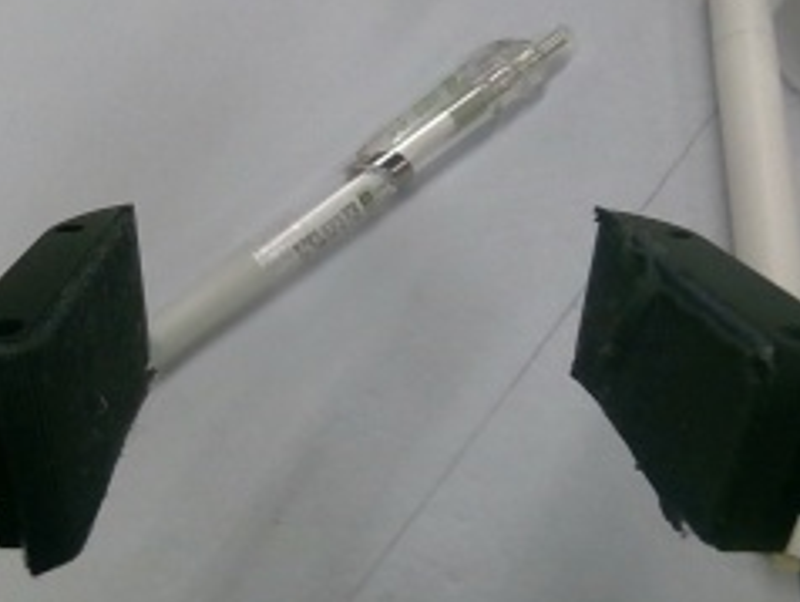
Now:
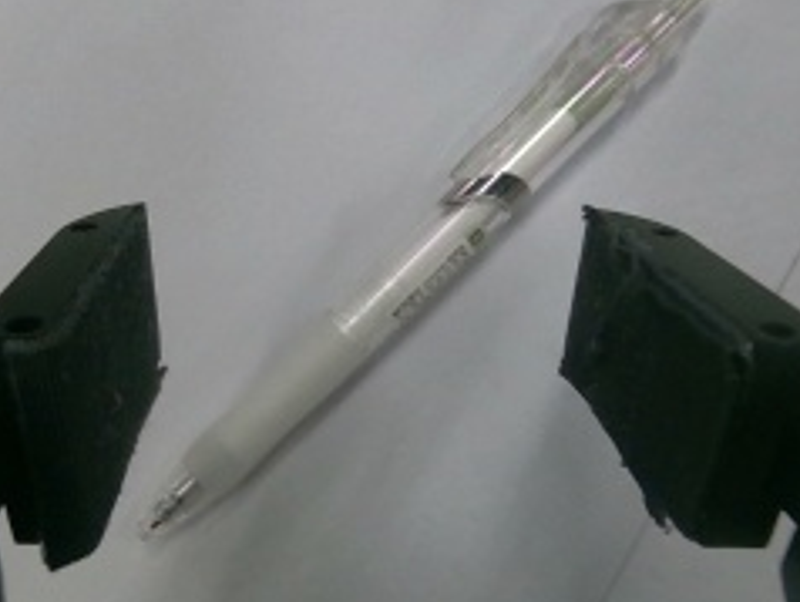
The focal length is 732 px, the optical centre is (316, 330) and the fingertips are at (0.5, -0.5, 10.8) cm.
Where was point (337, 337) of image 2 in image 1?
[250, 263]
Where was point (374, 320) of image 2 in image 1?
[280, 252]
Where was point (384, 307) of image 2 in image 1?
[289, 242]
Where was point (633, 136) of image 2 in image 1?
[504, 141]
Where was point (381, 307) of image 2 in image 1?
[287, 242]
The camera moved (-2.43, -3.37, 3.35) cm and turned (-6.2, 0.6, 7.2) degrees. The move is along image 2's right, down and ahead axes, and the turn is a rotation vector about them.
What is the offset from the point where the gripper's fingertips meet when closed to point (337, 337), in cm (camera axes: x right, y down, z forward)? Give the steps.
In image 1: (250, 263)
Lens distortion: small
Without the rotation = (250, 263) rotated by (6.2, -0.6, -7.2) degrees = (228, 192)
Disparity in y = 192 - 337 = -145 px
Pixels from centre = 192 - 330 = -138 px
Depth = (focal length * move down - pixels from centre * move ahead) / disparity = (732 * (-3.37) - (-138) * 3.35) / (-145) = (-2466.84 - (-462.3)) / (-145) = -2004.54 / (-145) = 13.8 cm
Right of the camera = (x - centre x) * depth / focal length = (337 - 316) * 13.8 / 732 = 0.4 cm
Down from the camera = (y - centre y) * depth / focal length = (337 - 330) * 13.8 / 732 = 0.1 cm
From the fingertips = (right, down, depth) - fingertips = (0.4, 0.1, 13.8) - (0.5, -0.5, 10.8) = (-0.1, 0.6, 3.0) cm
Between the fingers? no
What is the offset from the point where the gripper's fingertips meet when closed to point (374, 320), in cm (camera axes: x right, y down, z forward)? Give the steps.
In image 1: (280, 252)
Lens distortion: small
Without the rotation = (280, 252) rotated by (6.2, -0.6, -7.2) degrees = (257, 177)
Disparity in y = 177 - 320 = -143 px
Pixels from centre = 177 - 330 = -153 px
Depth = (focal length * move down - pixels from centre * move ahead) / disparity = (732 * (-3.37) - (-153) * 3.35) / (-143) = (-2466.84 - (-512.55)) / (-143) = -1954.29 / (-143) = 13.7 cm
Right of the camera = (x - centre x) * depth / focal length = (374 - 316) * 13.7 / 732 = 1.1 cm
Down from the camera = (y - centre y) * depth / focal length = (320 - 330) * 13.7 / 732 = -0.2 cm
From the fingertips = (right, down, depth) - fingertips = (1.1, -0.2, 13.7) - (0.5, -0.5, 10.8) = (0.6, 0.3, 2.9) cm
Between the fingers? no
